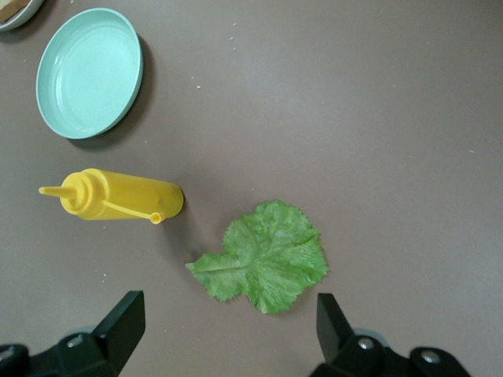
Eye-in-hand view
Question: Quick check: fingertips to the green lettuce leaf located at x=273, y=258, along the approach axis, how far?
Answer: 17.6 cm

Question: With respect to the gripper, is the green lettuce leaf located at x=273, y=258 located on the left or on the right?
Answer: Right

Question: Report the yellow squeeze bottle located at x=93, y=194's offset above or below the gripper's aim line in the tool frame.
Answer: Up by 4.4 cm

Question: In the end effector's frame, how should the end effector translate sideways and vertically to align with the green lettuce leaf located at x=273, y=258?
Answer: Right by 3.5 cm / down by 3.9 cm

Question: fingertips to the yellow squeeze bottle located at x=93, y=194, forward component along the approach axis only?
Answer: 10.7 cm

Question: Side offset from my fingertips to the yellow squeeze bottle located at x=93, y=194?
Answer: Left by 12.8 cm

